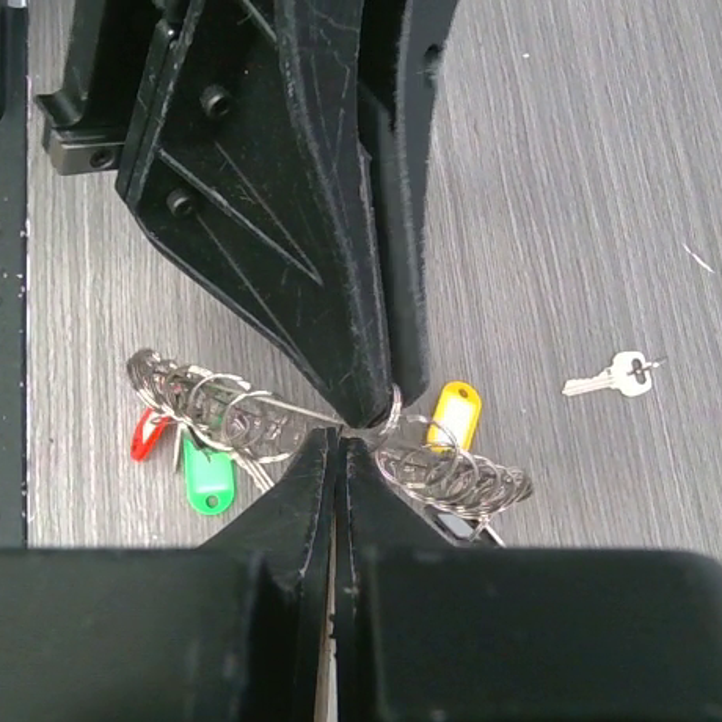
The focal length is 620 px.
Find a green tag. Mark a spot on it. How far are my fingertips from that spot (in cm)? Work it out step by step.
Where the fingertips would meet: at (334, 450), depth ≈ 14.9 cm
Green tag: at (209, 474), depth ≈ 29.1 cm
Ahead = object depth − fingertip depth = 29.1 − 14.9 = 14.2 cm
Right of the fingertips ≈ -6.2 cm
Down from the fingertips ≈ 2.9 cm
Total distance = √(ahead² + right² + down²) = √(14.2² + (-6.2)² + 2.9²) = 15.8 cm
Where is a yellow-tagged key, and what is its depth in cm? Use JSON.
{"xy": [457, 412], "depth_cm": 31.2}
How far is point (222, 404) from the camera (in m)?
0.19
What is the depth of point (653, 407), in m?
0.34
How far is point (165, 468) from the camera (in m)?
0.29
